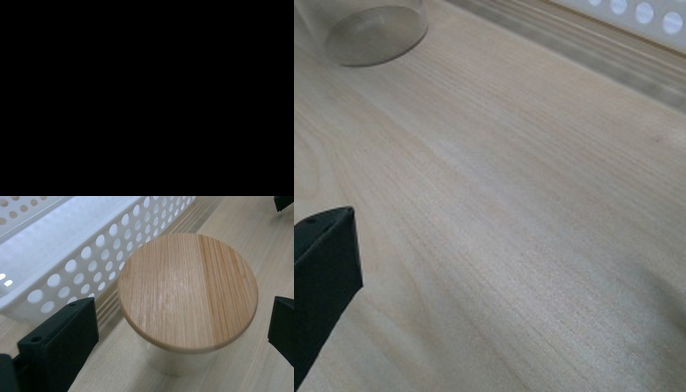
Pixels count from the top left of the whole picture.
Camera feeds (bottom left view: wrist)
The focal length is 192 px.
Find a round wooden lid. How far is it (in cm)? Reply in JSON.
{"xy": [186, 298], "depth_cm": 8.9}
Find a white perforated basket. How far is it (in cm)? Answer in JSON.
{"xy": [90, 251], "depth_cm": 13.6}
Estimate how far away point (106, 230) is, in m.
0.14
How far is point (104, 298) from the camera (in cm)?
18.5
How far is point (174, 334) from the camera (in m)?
0.08
